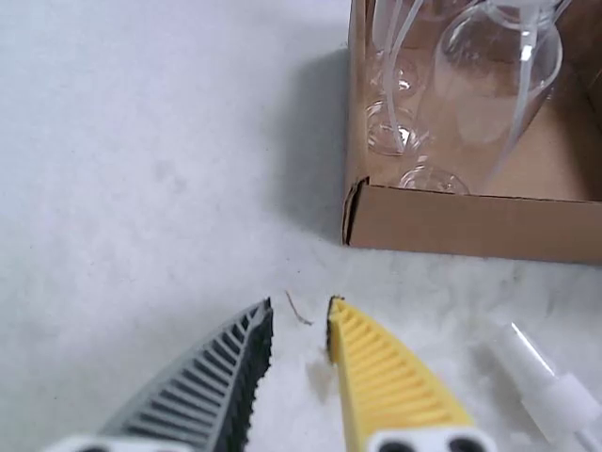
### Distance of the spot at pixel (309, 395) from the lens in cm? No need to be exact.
17

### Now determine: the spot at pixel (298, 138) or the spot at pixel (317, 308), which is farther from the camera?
spot at pixel (298, 138)

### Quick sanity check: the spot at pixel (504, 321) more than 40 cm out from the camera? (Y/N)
N.

